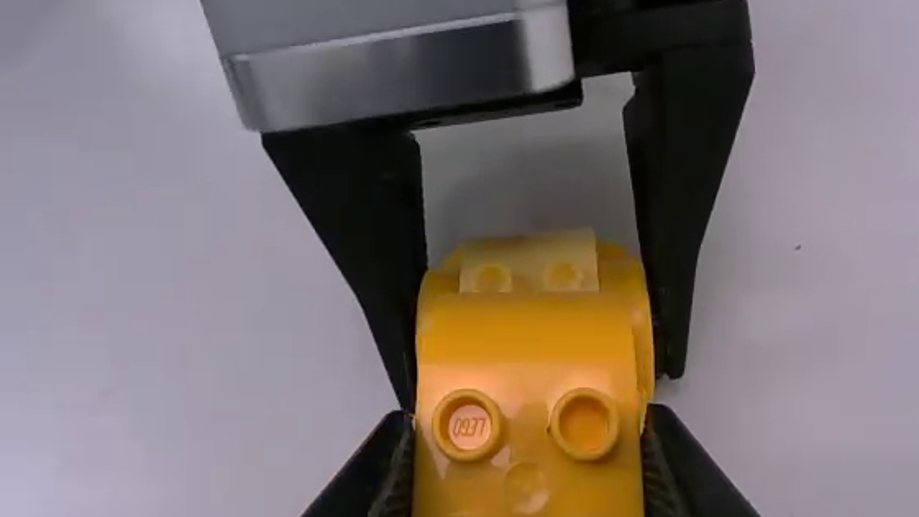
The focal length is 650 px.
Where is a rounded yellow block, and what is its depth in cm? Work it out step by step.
Pixel: (525, 375)
Edge pixels: (415, 412), (646, 417)
Size in the image = sqrt((646 - 415)^2 + (417 - 412)^2) = 231 px
True size: about 3.2 cm
Distance = focal length * true size / size in the image = 650 * 3.2 / 231 = 9.0 cm
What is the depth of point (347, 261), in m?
0.143
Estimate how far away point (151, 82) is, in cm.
26.7
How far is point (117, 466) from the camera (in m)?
0.172
